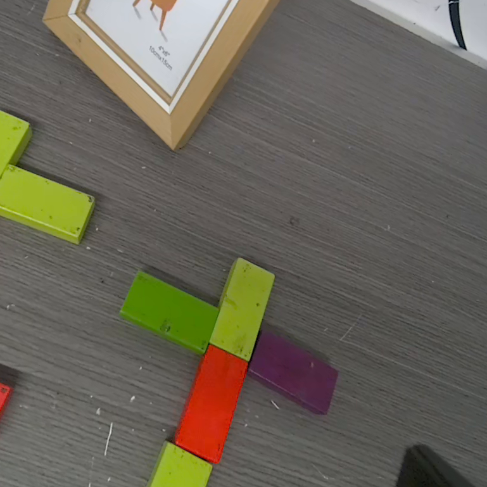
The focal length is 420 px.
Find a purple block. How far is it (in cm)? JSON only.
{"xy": [286, 367], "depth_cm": 27.8}
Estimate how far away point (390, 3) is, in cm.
46.3
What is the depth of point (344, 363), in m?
0.299
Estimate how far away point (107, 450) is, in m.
0.251
